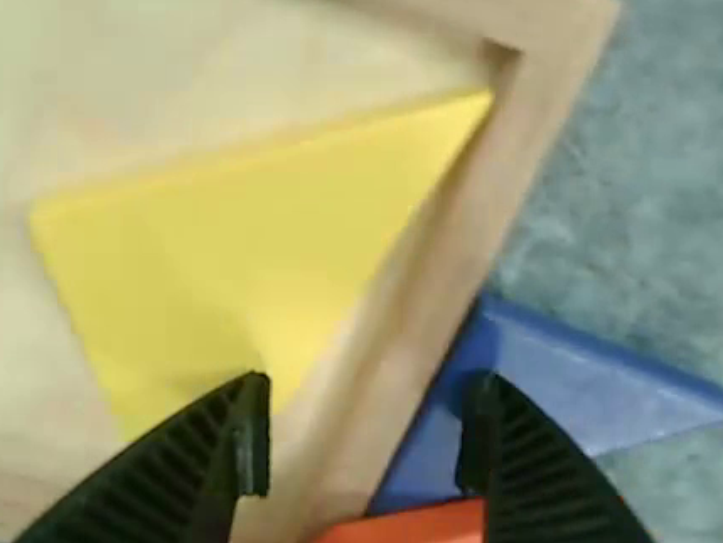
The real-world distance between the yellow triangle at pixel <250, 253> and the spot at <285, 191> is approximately 11 mm.
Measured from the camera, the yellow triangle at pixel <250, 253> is 112 mm away.
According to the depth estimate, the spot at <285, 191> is 108 mm from the camera.
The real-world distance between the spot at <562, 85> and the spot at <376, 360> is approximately 50 mm.
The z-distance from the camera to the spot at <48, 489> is 138 mm.
